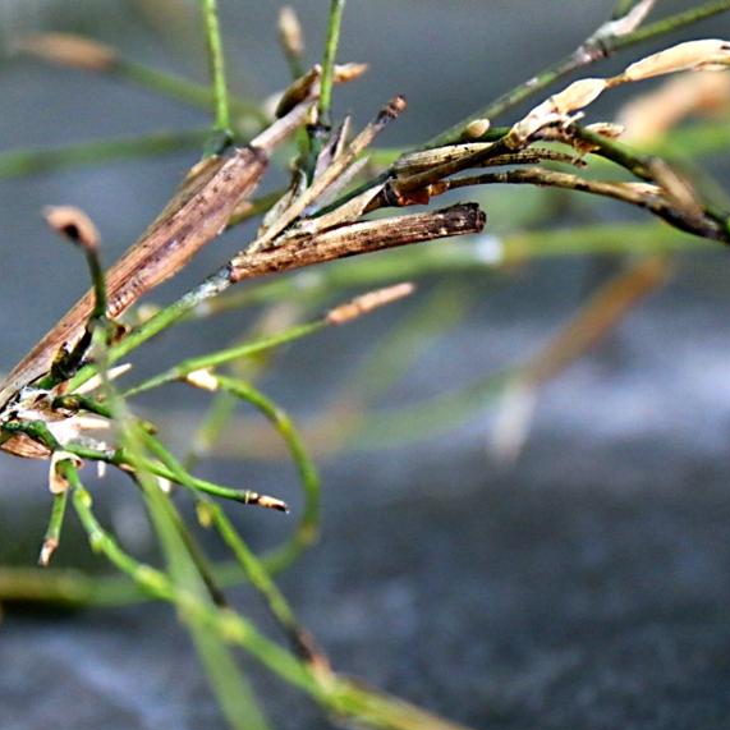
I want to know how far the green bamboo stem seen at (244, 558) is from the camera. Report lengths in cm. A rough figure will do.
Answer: approximately 15 centimetres
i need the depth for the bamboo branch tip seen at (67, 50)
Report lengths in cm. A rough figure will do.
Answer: approximately 19 centimetres
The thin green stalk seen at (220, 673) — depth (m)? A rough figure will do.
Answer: approximately 0.17 metres
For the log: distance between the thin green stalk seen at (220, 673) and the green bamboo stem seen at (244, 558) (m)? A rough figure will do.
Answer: approximately 0.02 metres
